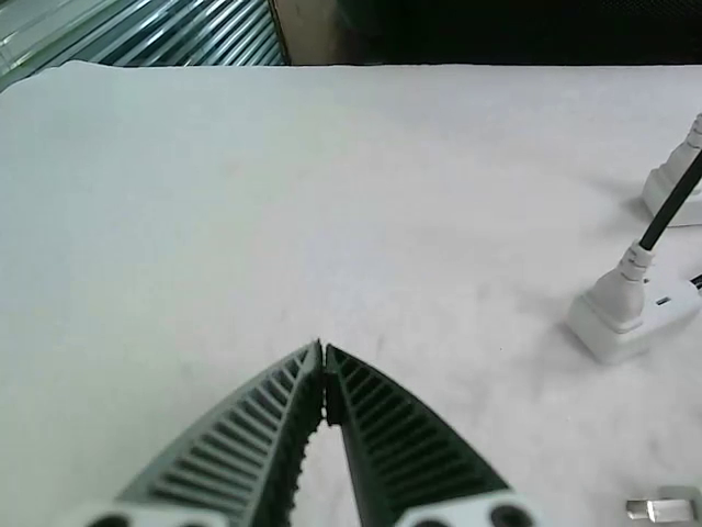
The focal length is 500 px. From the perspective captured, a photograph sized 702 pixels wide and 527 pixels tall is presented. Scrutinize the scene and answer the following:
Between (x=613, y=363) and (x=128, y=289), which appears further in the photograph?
(x=128, y=289)

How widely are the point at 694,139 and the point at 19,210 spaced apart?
0.33 metres

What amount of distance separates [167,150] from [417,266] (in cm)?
16.5

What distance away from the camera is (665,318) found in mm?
189

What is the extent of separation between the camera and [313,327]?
0.699 ft

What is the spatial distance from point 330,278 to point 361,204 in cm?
4.7

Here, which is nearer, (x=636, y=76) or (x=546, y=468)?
(x=546, y=468)

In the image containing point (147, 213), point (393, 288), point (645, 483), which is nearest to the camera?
point (645, 483)

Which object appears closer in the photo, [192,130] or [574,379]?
[574,379]

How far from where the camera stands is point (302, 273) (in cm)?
23.1

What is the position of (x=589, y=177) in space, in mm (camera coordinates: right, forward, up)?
(124, 249, 40)

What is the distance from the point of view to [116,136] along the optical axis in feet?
1.00

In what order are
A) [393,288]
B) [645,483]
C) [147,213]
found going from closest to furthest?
[645,483] → [393,288] → [147,213]

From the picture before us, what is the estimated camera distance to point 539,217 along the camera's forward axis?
0.24 metres

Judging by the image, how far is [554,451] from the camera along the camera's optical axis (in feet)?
0.57

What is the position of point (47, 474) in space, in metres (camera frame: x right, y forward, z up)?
(-0.108, 0.186, -0.081)

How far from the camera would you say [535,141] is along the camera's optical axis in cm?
26.9

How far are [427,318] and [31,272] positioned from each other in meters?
0.19

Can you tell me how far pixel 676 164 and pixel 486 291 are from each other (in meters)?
0.10

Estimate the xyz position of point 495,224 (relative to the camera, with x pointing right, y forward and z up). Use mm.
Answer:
(74, 238, 16)

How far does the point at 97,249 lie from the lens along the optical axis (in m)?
0.25

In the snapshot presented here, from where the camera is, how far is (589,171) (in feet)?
0.82

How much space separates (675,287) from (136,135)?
0.29 m
